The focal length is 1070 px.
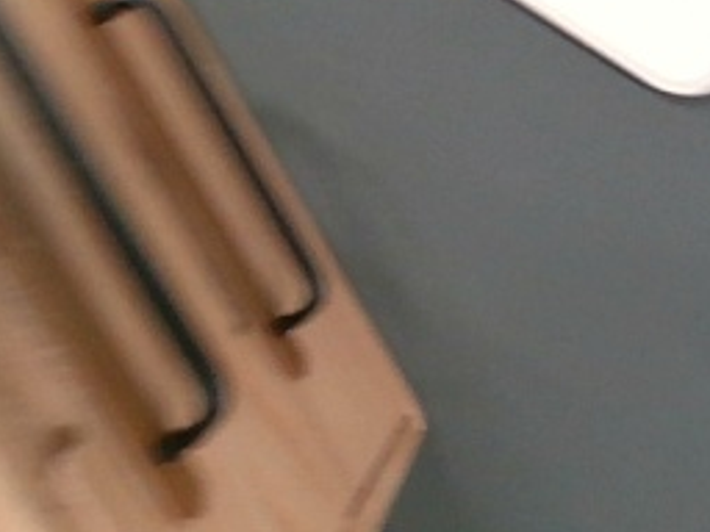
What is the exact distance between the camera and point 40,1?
0.442 meters

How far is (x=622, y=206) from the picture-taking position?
0.581 metres

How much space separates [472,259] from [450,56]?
0.115m

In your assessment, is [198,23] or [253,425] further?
[198,23]

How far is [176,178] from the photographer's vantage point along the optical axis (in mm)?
473

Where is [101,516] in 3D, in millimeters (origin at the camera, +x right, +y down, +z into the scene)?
(-72, 72, 320)

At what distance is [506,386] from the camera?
2.031 feet

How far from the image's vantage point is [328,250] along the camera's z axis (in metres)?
0.627

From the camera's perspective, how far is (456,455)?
0.635m

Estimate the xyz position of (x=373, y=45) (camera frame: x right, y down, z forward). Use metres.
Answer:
(0.011, -0.123, 0.595)

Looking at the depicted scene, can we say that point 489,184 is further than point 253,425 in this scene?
Yes

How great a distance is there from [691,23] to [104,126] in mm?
310

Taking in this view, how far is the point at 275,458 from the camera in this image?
1.431 feet

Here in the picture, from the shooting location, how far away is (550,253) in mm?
596

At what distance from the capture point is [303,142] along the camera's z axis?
616mm

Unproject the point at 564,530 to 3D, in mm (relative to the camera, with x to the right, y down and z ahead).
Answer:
(125, 157, 630)

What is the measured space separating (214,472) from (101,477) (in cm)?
6.6

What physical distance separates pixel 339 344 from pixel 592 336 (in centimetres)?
14.6

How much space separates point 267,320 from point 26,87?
0.180m

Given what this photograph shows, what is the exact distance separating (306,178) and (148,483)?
0.300 metres
